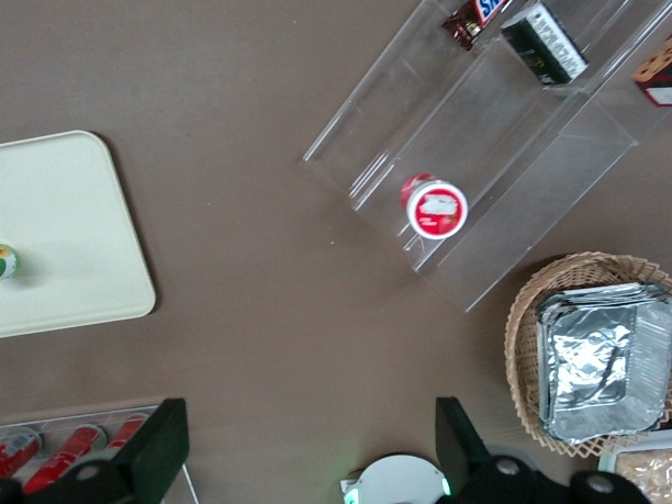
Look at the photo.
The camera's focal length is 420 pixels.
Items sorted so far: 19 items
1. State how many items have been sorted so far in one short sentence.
19 items have been sorted so far.
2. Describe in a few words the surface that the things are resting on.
a plain brown tabletop
3. depth from camera for the tray @ (60, 234)
[inches] Answer in a sentence.
It's about 23.2in away.
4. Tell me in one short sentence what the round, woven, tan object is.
It is a wicker basket.
5. Give me the depth of pixel (314, 159). [inches] Tell me briefly.
21.7in from the camera.
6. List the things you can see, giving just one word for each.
tray, basket, foil, tub, cans, boxes, rack, gripper
